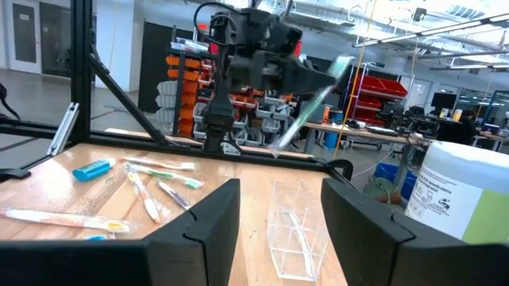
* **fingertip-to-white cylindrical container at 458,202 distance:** 26.8 centimetres
